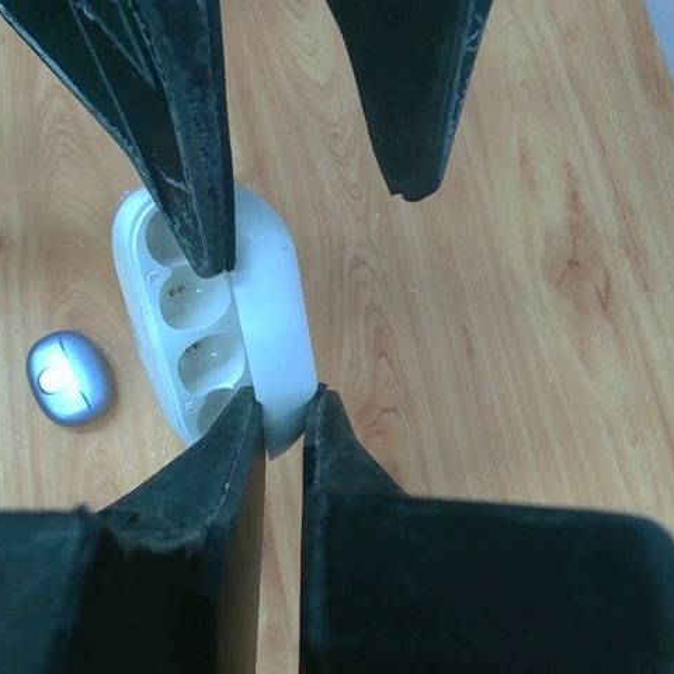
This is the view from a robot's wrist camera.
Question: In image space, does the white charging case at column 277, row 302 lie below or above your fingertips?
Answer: above

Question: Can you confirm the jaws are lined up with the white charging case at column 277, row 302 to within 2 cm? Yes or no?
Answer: no

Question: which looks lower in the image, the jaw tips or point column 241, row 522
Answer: point column 241, row 522

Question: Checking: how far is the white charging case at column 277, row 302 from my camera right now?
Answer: roughly 12.4 cm

